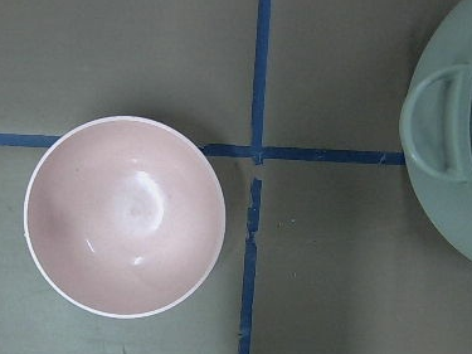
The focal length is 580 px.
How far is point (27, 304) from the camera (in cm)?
50.8
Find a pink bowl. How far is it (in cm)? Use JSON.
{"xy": [126, 217], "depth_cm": 48.5}
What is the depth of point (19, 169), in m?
0.49
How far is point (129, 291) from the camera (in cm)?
46.0
